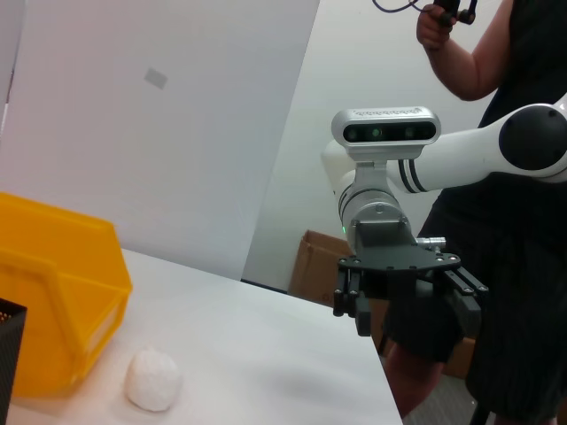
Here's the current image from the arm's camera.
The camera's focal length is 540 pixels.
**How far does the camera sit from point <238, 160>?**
The z-distance from the camera to point <238, 160> is 840 mm.

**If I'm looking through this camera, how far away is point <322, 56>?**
Seen from the camera, point <322, 56> lies at a depth of 2671 mm.

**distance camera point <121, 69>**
The camera depth at point <121, 69> is 805 mm.

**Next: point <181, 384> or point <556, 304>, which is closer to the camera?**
Out of point <181, 384> and point <556, 304>, closest to the camera is point <181, 384>.

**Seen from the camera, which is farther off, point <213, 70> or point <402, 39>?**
Between point <213, 70> and point <402, 39>, the greater distance from the camera belongs to point <402, 39>.

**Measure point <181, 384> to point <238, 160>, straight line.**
The 3D distance between point <181, 384> and point <238, 160> comes to 440 mm.

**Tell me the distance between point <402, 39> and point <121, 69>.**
Between point <402, 39> and point <121, 69>, the distance is 2141 mm.

